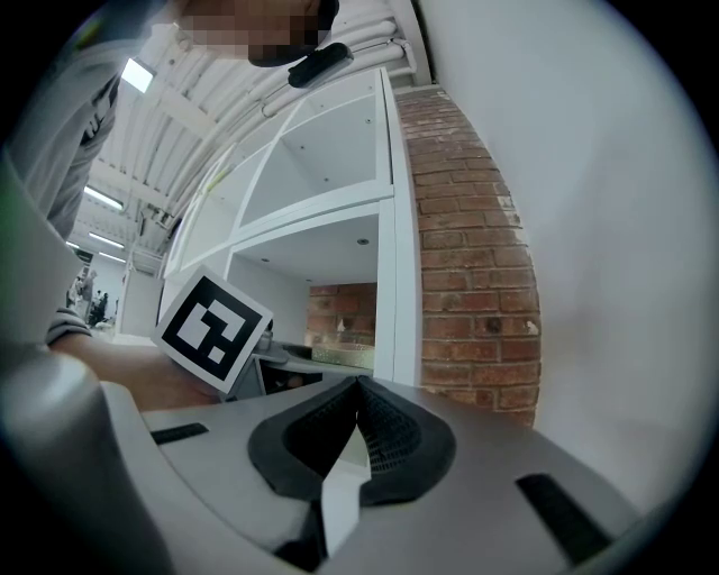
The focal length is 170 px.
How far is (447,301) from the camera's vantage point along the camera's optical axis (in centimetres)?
38.0

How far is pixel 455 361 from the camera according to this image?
1.127 ft

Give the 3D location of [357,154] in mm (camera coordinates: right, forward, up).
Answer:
(-7, 366, 345)

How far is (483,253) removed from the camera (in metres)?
0.370

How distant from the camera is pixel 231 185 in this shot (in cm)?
44.9

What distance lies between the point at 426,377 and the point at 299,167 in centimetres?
60.1

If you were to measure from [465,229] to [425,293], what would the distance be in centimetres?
21.0

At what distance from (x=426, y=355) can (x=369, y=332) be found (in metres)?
0.151

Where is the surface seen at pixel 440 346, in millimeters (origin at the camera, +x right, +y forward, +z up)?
(188, 363, -133)

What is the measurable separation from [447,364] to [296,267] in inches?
15.13

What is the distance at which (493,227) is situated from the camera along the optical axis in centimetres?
37.1

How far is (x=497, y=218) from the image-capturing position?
371 mm

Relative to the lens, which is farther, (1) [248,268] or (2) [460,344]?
(2) [460,344]

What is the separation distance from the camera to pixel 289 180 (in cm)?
33.7

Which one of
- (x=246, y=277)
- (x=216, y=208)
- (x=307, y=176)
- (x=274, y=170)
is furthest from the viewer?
(x=216, y=208)

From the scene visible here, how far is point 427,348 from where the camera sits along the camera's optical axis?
0.373 meters

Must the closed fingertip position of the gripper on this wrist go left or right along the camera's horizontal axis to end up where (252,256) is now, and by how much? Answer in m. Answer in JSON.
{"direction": "left", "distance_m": 0.165}

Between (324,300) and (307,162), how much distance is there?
0.392 meters

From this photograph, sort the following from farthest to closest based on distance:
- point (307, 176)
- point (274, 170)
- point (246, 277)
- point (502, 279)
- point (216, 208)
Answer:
point (216, 208) → point (307, 176) → point (502, 279) → point (274, 170) → point (246, 277)

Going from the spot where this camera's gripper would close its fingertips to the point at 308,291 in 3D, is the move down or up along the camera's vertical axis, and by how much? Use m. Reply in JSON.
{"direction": "up", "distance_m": 0.048}

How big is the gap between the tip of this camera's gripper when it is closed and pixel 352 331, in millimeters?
342

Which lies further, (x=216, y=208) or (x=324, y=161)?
(x=216, y=208)

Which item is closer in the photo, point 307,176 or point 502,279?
point 502,279

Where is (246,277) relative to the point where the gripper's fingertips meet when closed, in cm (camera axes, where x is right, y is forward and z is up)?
(-18.5, 14.8, 7.2)

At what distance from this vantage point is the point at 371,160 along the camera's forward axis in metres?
0.380

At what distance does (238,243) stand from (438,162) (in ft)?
2.083

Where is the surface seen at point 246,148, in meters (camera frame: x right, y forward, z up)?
(-0.520, 0.554, 0.643)
